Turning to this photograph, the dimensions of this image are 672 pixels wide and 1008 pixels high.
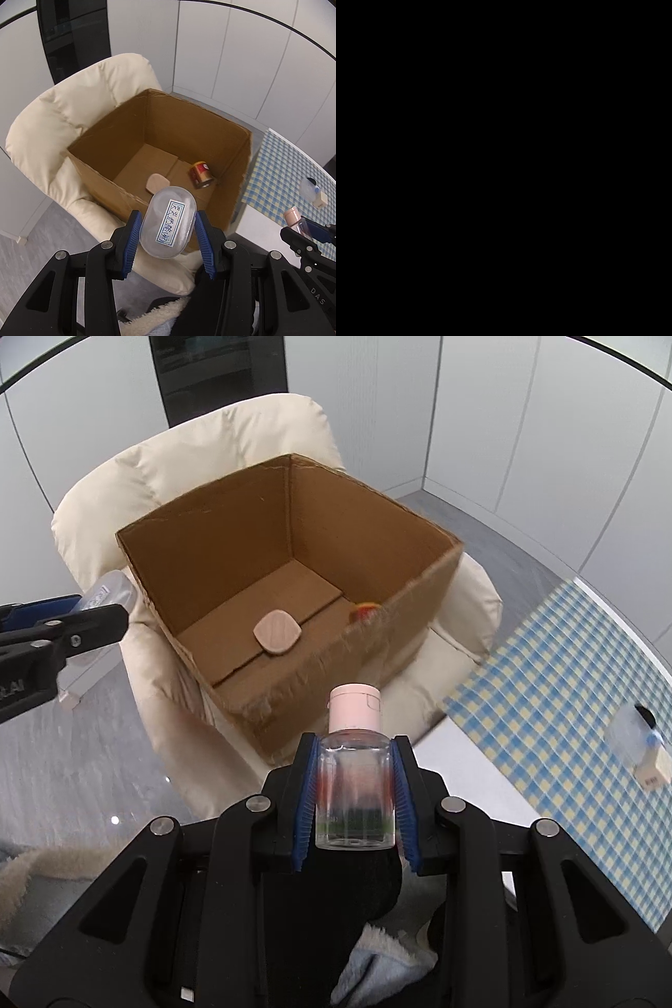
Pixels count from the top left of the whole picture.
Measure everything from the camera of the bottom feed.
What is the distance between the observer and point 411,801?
7.8 centimetres

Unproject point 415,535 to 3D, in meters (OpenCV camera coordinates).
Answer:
(0.089, -0.152, 0.327)

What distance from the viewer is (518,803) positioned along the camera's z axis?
31.4 cm

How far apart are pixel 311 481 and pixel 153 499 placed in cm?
25.4

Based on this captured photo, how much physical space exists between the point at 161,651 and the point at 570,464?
135.0 centimetres

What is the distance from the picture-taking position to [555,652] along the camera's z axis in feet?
1.350

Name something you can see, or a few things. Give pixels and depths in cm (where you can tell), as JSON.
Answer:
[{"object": "blue checked cloth", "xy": [582, 668], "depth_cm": 39.5}, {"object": "small clear bottle", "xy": [355, 786]}]

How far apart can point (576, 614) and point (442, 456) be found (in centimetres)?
117.7

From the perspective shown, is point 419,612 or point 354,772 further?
point 419,612

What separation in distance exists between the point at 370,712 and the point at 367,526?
12.88 inches

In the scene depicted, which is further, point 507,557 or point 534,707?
point 507,557

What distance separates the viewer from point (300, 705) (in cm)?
24.8

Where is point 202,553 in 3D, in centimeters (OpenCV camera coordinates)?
(-19.4, -16.8, 41.0)

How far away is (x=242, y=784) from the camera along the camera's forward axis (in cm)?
33.4

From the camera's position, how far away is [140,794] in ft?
2.490

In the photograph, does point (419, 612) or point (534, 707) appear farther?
point (534, 707)

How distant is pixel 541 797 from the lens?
12.34 inches

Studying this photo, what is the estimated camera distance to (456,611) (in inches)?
17.46
